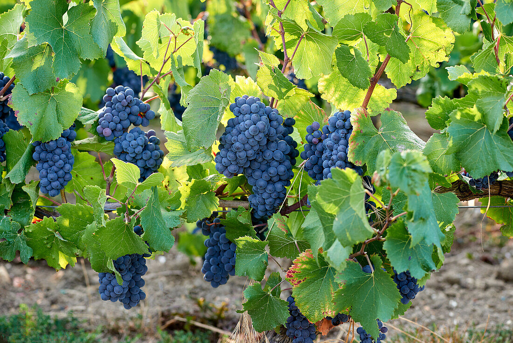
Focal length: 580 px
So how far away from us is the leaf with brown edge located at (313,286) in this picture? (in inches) 34.7
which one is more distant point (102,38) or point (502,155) point (102,38)
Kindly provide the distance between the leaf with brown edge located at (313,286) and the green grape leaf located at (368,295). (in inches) 3.7
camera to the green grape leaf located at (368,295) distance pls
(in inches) 32.3
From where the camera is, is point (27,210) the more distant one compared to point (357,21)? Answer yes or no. yes
